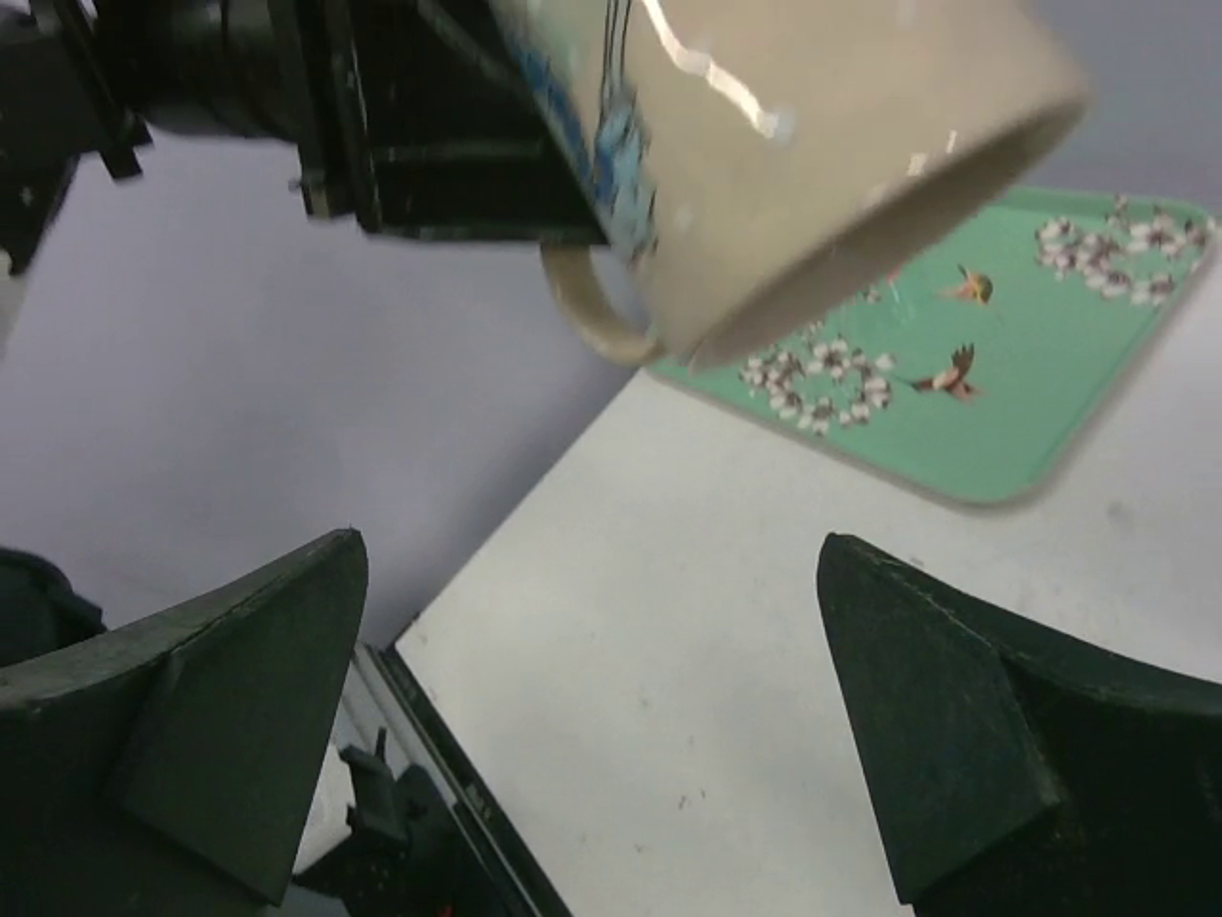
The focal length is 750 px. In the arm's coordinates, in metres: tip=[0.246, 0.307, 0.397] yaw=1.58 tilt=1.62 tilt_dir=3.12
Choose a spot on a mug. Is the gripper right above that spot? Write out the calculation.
Mug: pixel (770, 151)
Where the gripper would land: below the image
Error right in the image: about 0.059 m
Error up in the image: about 0.029 m
Image right, in the arm's axes = (cos(yaw), sin(yaw)) = (cos(1.58), sin(1.58)) = (-0.009, 1.000)
Image up, in the arm's axes = (-sin(yaw), cos(yaw)) = (-1.000, -0.009)
Move = error right * image right + error up * image up = 0.059 * (-0.009, 1.000) + 0.029 * (-1.000, -0.009) = (-0.030, 0.059) m
Target = tip + move = (0.246, 0.307) + (-0.030, 0.059) = (0.216, 0.366) m
Distance to move = sqrt((-0.030)^2 + 0.059^2) = 0.066 m
Lined up (within 0.02 m)? 0.066 >= 0.02, so no
